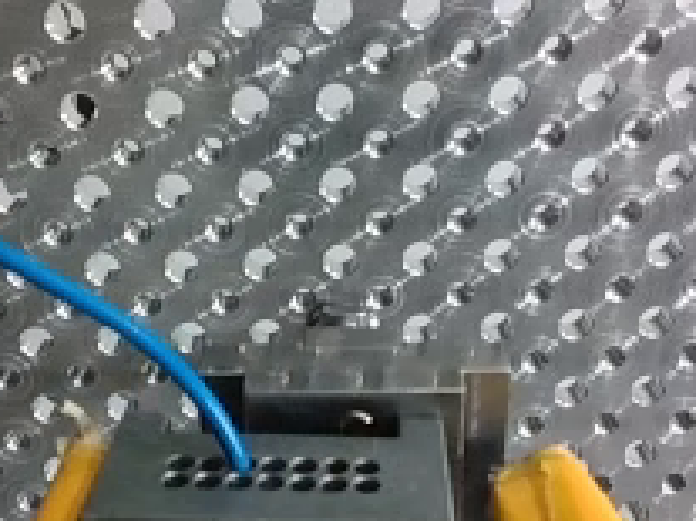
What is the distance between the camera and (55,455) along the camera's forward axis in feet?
0.898

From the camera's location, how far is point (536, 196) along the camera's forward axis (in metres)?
0.249

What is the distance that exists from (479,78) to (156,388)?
0.115 metres

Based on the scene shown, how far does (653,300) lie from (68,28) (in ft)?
0.515

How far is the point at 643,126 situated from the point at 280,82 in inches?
3.37

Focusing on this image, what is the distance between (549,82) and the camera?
9.41 inches

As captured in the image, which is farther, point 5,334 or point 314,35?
point 5,334

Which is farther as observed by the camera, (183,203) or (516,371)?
(516,371)

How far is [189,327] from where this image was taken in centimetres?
26.0

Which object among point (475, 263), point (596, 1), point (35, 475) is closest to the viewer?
point (596, 1)

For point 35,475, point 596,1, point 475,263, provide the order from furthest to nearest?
1. point 35,475
2. point 475,263
3. point 596,1

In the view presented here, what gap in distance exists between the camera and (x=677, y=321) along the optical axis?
263mm

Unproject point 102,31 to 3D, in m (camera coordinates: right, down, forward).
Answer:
(-0.056, -0.052, 0.232)

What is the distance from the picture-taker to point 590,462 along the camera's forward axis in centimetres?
27.9

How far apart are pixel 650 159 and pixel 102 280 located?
0.137 m

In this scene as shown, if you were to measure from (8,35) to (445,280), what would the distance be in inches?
4.68

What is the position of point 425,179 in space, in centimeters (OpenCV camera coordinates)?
(1.9, -1.9, 24.7)

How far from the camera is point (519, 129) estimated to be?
0.243 metres

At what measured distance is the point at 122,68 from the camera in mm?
235

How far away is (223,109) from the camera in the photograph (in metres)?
0.239

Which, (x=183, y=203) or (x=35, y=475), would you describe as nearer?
(x=183, y=203)

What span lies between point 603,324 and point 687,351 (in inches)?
0.97

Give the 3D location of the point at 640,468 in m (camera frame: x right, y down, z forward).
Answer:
(0.081, 0.058, 0.280)
